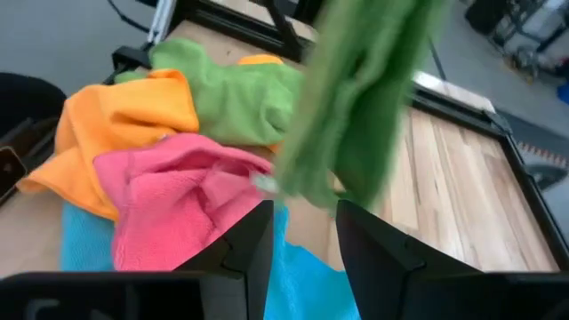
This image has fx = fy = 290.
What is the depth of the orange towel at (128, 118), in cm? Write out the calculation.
Actual size ≈ 19.4 cm
Edges: (60, 194), (173, 70)
Apparent size = sqrt((173 - 60)^2 + (194 - 70)^2) = 168 px
Distance from the camera = focal length * actual size / apparent size = 290 * 19.4 / 168 = 33.5 cm
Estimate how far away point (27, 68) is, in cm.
122.6
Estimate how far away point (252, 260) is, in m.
0.064
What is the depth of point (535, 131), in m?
2.694
